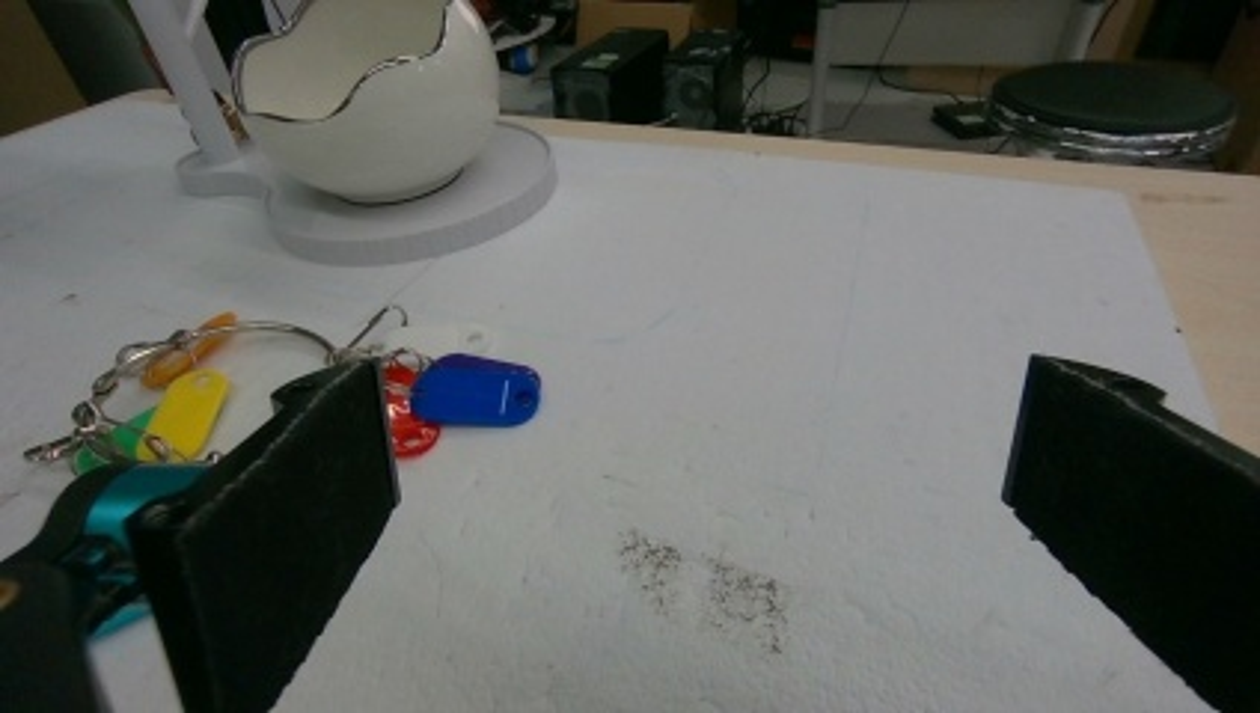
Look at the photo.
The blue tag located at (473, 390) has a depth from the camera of 23.3 cm.
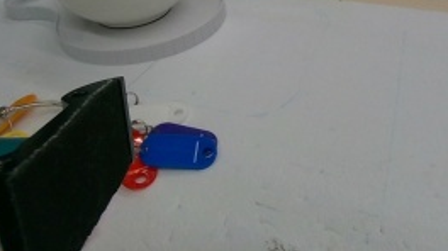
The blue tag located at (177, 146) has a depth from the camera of 22.3 cm.
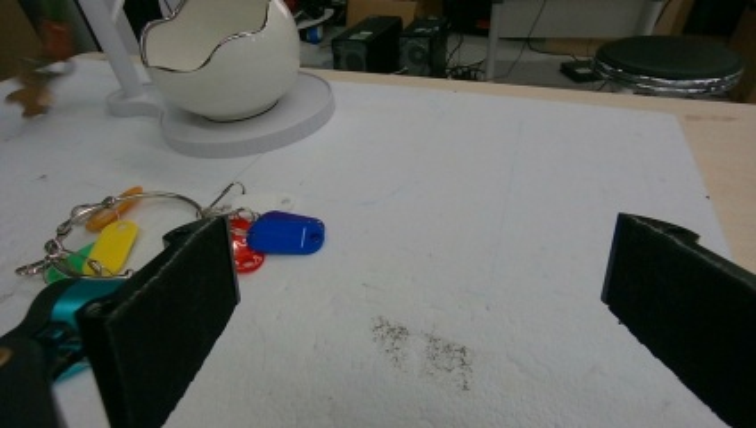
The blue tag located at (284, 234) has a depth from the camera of 23.3 cm.
